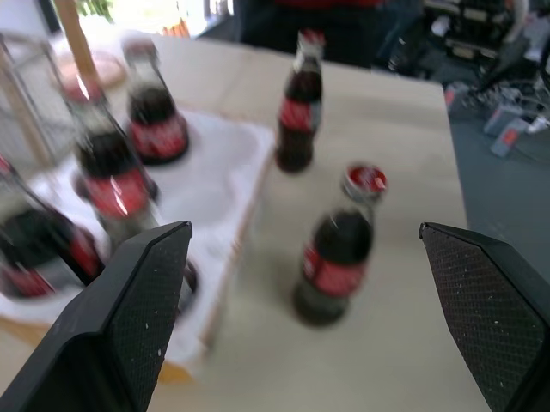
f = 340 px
<question>How long would a straight line from point (x=176, y=139) to point (x=493, y=384) be? In cm, please.</question>
<answer>32.4 centimeters</answer>
<question>How far are point (x=191, y=342) and point (x=451, y=174) from each other? In cm, please.</question>
<answer>43.9 centimeters</answer>
<question>Estimate the distance between the camera and point (x=451, y=174). In cm, please.</question>
<answer>49.1 centimeters</answer>
<question>From this vantage point, how far off is point (x=191, y=342)? In cm, please.</question>
<answer>20.6 centimeters</answer>
<question>depth of point (x=290, y=12)
In cm, please.</question>
<answer>83.1 centimeters</answer>
<question>Along the optical axis, what's the offset from point (x=176, y=139) to point (x=68, y=31)? In cm, please.</question>
<answer>17.9 centimeters</answer>
<question>i need the depth for point (x=493, y=384)
In cm, please.</question>
<answer>7.0 centimeters</answer>
<question>At what distance from the camera does point (x=459, y=245) appear? In cm, please.</question>
<answer>8.3 centimeters</answer>
